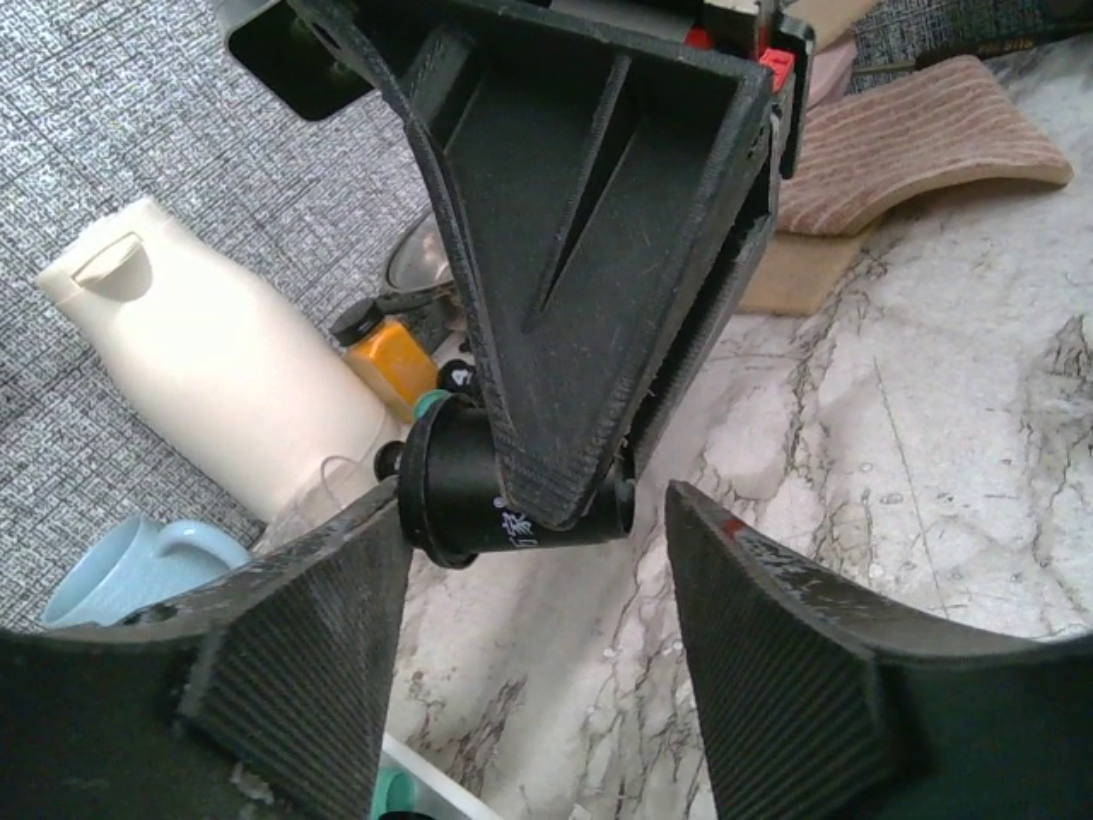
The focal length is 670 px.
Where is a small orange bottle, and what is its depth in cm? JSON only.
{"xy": [385, 354], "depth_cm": 50.2}
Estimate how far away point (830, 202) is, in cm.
41.8
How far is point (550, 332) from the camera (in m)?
0.12
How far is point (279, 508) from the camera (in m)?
0.49
